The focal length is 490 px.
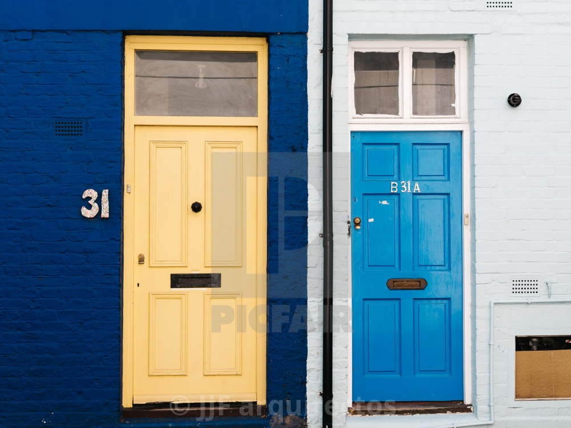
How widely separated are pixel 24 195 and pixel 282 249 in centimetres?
213

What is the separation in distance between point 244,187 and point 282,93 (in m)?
0.85

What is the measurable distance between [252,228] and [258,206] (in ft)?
0.65

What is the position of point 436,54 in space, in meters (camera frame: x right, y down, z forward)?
(1.33, -1.41, 4.35)

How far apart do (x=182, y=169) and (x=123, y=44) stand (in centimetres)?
114

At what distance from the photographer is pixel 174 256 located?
13.7 ft

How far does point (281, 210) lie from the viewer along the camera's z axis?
4078 mm

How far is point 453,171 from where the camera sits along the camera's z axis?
427cm

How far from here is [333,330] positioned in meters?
4.06

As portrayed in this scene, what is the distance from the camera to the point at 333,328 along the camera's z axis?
4.06m

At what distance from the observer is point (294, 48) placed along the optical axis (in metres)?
4.09

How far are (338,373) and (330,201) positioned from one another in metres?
1.44

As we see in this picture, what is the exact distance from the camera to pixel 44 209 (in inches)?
156

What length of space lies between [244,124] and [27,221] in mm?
1939

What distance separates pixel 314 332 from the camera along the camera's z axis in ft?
13.4

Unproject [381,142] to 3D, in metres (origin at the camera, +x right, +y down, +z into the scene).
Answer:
(0.83, -0.62, 4.27)

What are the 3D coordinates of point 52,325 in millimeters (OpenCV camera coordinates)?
(-1883, 900, 3973)

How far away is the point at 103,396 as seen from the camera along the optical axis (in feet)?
13.1
